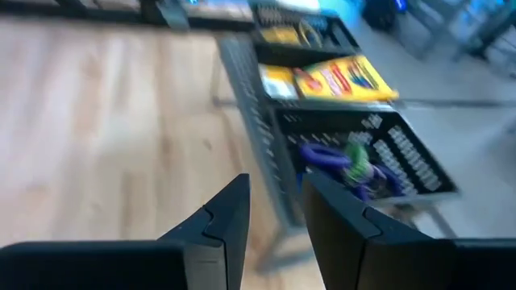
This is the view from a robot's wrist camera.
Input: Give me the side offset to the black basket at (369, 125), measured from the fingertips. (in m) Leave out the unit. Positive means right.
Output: +0.113
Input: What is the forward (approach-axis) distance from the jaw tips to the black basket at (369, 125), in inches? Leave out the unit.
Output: 7.2
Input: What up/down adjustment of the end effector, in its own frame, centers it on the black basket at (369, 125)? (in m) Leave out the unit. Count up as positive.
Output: -0.026
